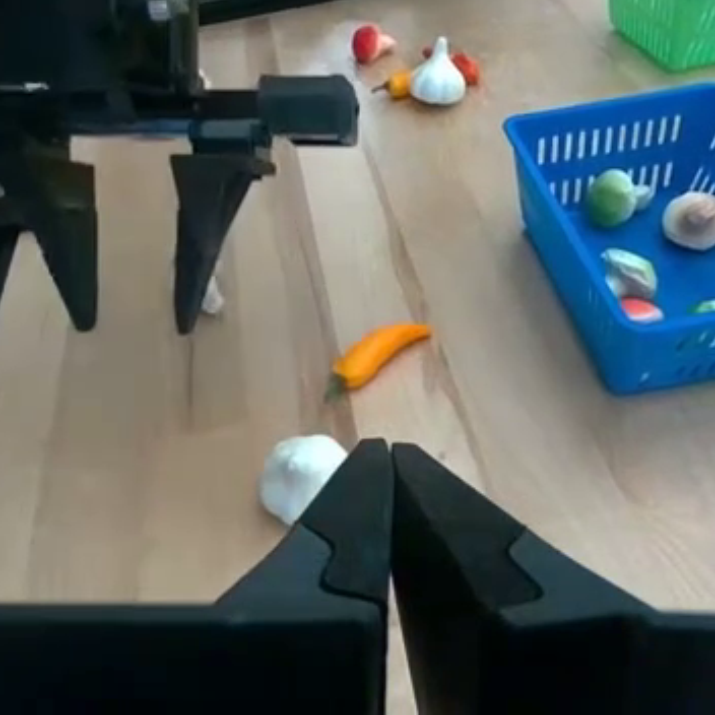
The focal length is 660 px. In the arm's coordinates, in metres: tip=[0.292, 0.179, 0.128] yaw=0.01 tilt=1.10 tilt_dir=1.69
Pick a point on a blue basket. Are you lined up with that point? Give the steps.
Blue basket: at (687, 137)
Where the gripper would land, going straight down: (456, 696)
Offset right in the image ≈ 0.149 m
Offset up in the image ≈ 0.251 m
Image right, in the arm's axes = (cos(yaw), sin(yaw)) = (cos(0.01), sin(0.01)) = (1.000, 0.010)
Image up, in the arm's axes = (-sin(yaw), cos(yaw)) = (-0.010, 1.000)
Move = offset right × image right + offset up × image up = 0.149 × (1.000, 0.010) + 0.251 × (-0.010, 1.000) = (0.146, 0.252) m
Target = tip + move = (0.292, 0.179) + (0.146, 0.252) = (0.438, 0.431) m
Distance to move = √(0.146² + 0.252²) = 0.291 m
Lined up (within 0.02 m)? 0.291 ≥ 0.02, so no
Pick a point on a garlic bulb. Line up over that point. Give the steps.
Garlic bulb: at (435, 78)
Where the gripper would land, going straight down: (456, 696)
Offset right in the image ≈ 0.031 m (measured in the arm's xy plane; from this camera angle, the point appears left of the landing spot)
Offset up in the image ≈ 0.370 m
Image right, in the arm's axes = (cos(yaw), sin(yaw)) = (cos(0.01), sin(0.01)) = (1.000, 0.010)
Image up, in the arm's axes = (-sin(yaw), cos(yaw)) = (-0.010, 1.000)
Move = offset right × image right + offset up × image up = 0.031 × (1.000, 0.010) + 0.370 × (-0.010, 1.000) = (0.027, 0.370) m
Target = tip + move = (0.292, 0.179) + (0.027, 0.370) = (0.319, 0.549) m
Distance to move = √(0.027² + 0.370²) = 0.371 m
Lined up before the move (within 0.02 m)? 0.371 ≥ 0.02, so no
